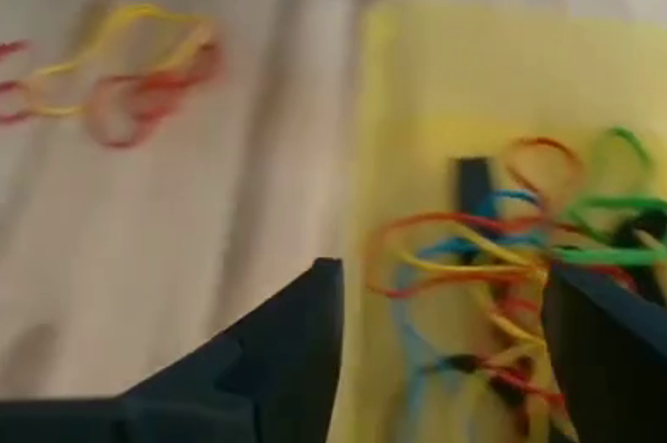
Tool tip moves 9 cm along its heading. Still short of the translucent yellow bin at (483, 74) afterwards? yes
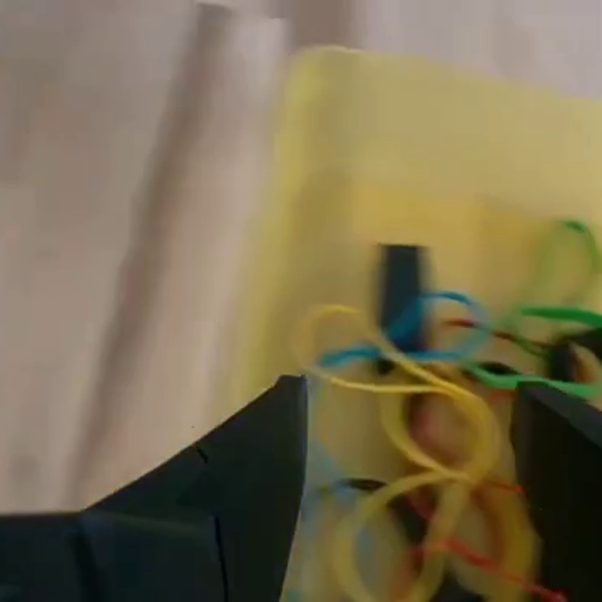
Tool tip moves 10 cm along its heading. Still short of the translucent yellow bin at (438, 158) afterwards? yes
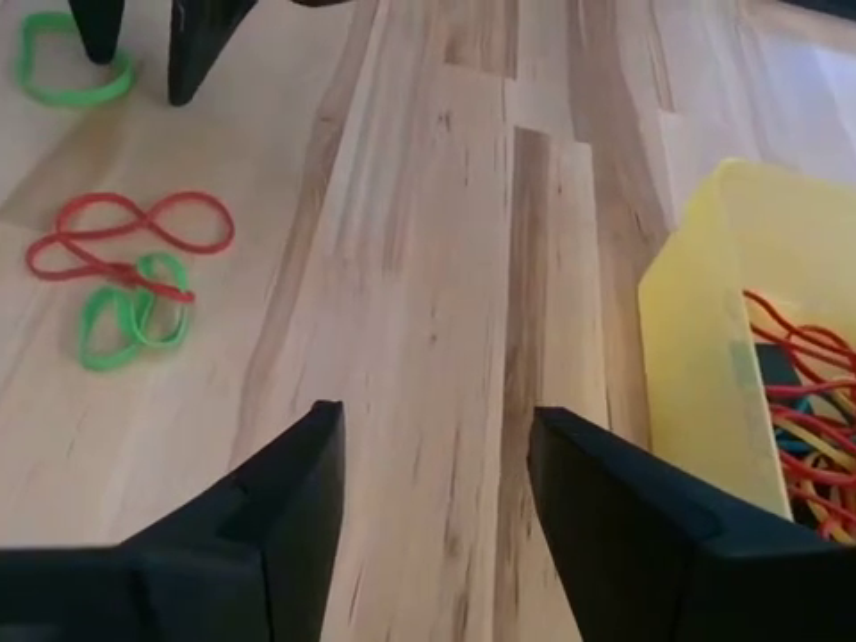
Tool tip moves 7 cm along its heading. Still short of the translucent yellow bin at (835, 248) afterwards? yes
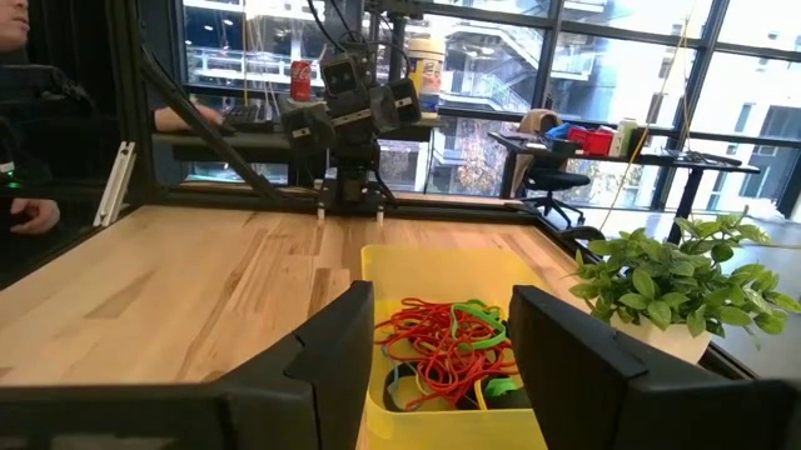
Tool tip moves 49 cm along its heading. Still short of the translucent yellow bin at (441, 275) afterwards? no
